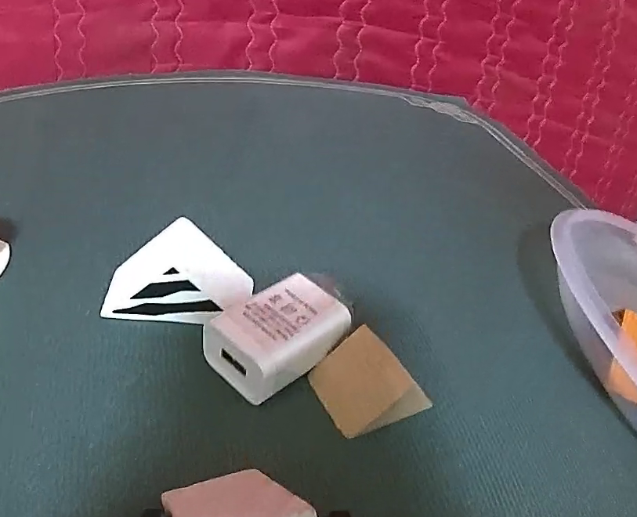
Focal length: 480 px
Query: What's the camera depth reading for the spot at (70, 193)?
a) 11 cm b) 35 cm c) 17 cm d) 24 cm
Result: d
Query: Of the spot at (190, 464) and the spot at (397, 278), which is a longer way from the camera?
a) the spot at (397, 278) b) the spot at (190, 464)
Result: a
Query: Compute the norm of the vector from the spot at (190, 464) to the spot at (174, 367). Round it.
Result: 4 cm.
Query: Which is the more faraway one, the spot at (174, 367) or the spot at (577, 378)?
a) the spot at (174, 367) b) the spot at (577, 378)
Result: b
